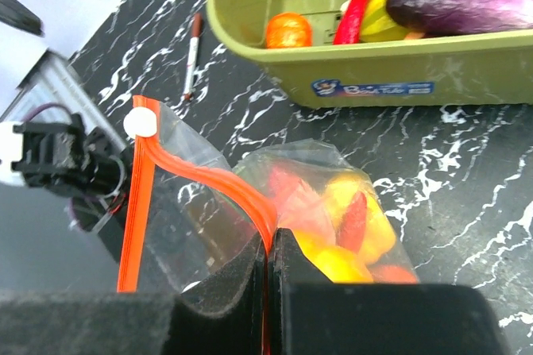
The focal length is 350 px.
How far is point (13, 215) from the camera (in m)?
0.602
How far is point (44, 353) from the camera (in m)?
0.030
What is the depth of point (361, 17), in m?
0.378
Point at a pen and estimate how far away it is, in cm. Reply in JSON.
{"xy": [196, 16], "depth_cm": 53.5}
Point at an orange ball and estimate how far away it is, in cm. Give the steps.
Location: (287, 28)
Endpoints: (266, 30), (310, 30)
Span in the image = 310 - 266 = 44 px
Real span ≈ 4.9 cm
Distance from the camera = focal length × real span / span in the image = 350 × 4.9 / 44 = 39.0 cm
